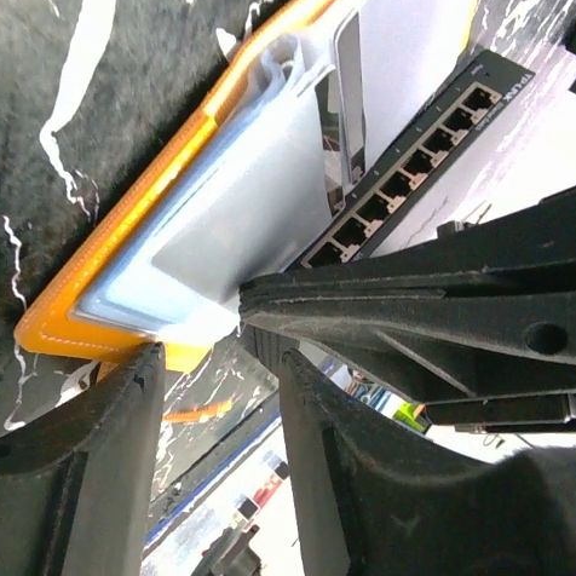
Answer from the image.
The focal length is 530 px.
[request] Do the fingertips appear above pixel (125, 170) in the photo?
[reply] no
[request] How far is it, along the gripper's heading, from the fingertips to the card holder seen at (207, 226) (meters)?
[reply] 0.008 m
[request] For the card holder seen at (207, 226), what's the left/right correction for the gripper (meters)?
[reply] left 0.002 m
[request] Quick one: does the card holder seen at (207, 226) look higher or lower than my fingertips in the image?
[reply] higher
